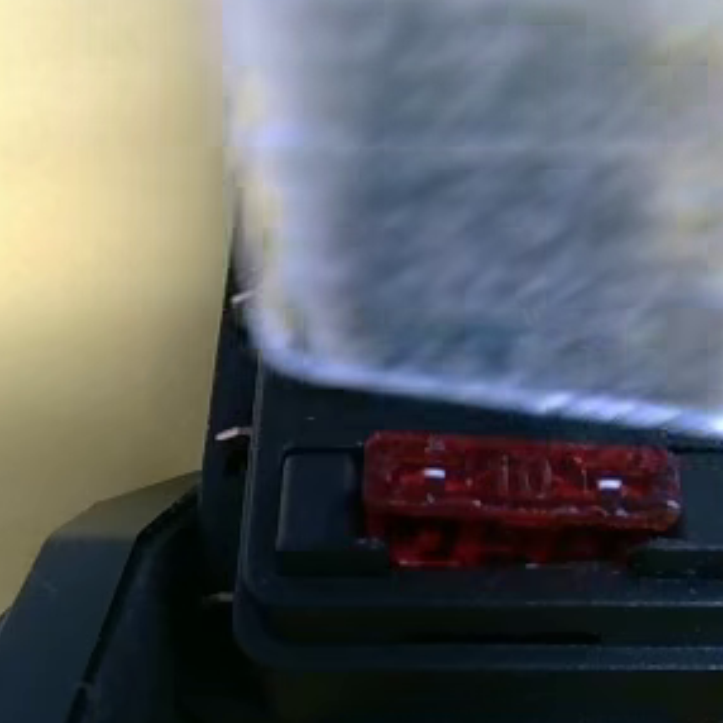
At its longest, the red fuse measures roughly 2.1cm.
